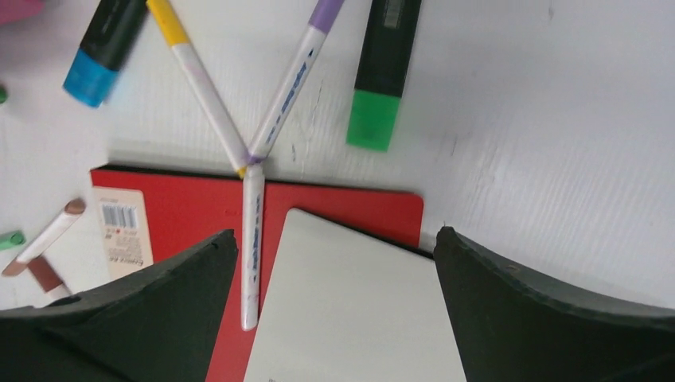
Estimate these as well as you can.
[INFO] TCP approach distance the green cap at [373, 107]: 0.079 m
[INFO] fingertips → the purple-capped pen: 0.113 m
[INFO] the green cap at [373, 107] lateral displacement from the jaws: 0.021 m right
